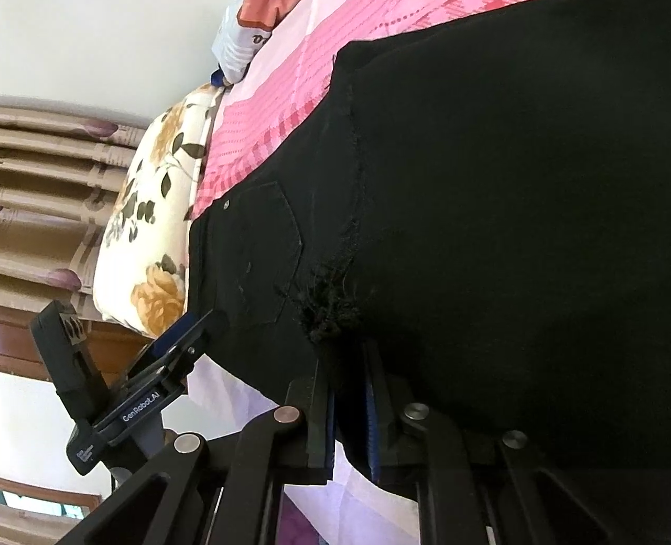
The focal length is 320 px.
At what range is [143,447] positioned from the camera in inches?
7.62

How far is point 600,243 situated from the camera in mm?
76

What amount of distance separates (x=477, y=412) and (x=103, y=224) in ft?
3.833

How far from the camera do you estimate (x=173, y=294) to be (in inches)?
24.61

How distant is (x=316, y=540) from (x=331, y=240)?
0.731 feet

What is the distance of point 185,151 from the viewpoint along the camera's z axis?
61.2 cm

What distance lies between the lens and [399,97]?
0.148 metres

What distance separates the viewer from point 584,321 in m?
0.078

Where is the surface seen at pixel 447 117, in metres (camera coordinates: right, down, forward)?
(0.050, -0.069, 0.127)

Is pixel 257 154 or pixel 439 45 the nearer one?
pixel 439 45

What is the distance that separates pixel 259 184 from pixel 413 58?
6.84 inches

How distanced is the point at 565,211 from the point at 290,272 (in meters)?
0.180

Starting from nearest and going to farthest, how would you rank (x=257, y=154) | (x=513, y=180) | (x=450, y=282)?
1. (x=513, y=180)
2. (x=450, y=282)
3. (x=257, y=154)

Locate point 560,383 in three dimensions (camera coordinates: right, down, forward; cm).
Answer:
(7.3, 3.6, 8.2)

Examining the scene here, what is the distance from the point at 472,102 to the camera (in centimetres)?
11.7

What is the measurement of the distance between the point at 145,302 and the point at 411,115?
2.260 ft

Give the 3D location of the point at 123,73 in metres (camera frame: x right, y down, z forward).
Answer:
(-0.656, -0.607, 0.693)

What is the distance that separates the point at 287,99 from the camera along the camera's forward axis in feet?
1.087

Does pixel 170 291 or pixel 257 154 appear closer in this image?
pixel 257 154

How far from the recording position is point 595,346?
74mm

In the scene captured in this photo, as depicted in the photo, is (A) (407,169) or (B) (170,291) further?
(B) (170,291)

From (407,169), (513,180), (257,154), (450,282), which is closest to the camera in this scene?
(513,180)

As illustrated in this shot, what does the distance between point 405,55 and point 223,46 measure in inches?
21.89
